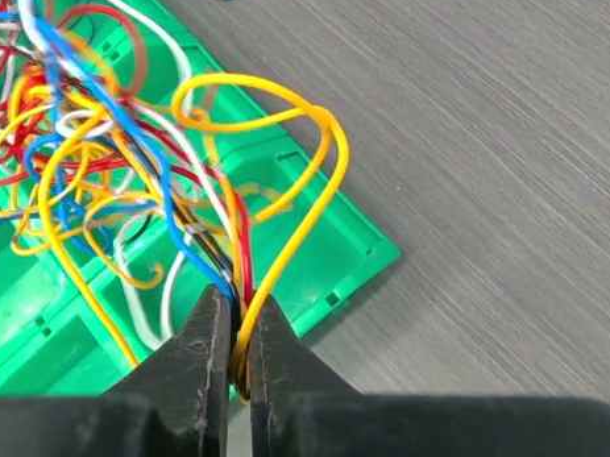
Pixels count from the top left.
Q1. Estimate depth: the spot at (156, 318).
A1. It's 0.406 metres away.

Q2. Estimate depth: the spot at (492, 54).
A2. It's 0.447 metres away.

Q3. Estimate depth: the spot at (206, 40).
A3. It's 0.484 metres away.

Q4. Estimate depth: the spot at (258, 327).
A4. It's 0.112 metres away.

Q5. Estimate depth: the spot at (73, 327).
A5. It's 0.375 metres away.

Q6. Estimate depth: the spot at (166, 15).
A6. It's 0.453 metres away.

